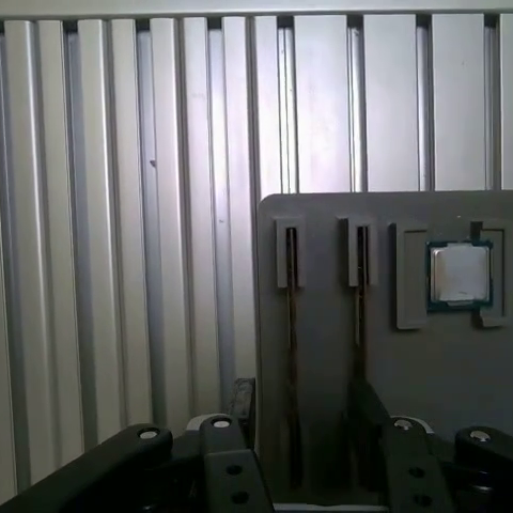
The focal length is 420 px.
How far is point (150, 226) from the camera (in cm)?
23.7
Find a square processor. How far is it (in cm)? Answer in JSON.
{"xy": [461, 285], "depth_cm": 22.4}
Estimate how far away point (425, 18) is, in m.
0.237
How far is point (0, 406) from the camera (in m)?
0.238
